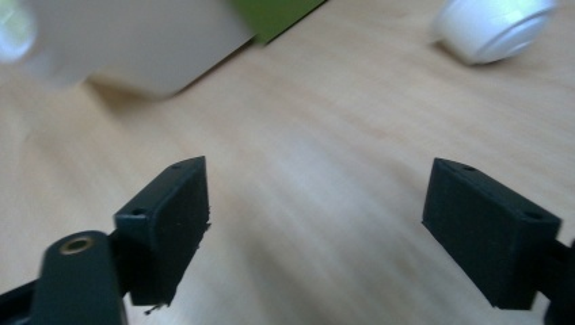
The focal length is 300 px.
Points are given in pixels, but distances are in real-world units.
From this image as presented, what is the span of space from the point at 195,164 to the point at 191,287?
5.8 cm

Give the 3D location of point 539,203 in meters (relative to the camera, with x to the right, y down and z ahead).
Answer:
(0.104, 0.017, 0.121)

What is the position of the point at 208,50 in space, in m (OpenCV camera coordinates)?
(-0.045, -0.064, 0.168)

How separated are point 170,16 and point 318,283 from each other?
0.138 meters

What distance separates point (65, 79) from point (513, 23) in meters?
0.206

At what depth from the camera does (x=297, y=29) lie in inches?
7.85

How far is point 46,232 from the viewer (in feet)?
0.440

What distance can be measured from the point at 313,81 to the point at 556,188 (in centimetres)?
12.3

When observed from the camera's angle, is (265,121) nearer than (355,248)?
No

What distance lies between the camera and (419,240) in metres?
0.117

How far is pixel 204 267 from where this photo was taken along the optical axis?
11.9 cm

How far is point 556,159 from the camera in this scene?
0.428 ft

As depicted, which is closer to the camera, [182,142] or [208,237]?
[208,237]

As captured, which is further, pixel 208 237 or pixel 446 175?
pixel 208 237

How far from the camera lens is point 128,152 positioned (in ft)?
0.508

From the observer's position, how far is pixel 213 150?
0.492 feet

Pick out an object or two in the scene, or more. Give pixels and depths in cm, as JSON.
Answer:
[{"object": "box wall", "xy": [128, 41], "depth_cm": 13.5}, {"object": "capsule", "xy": [494, 26], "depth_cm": 14.2}]

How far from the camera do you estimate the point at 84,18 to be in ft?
0.390
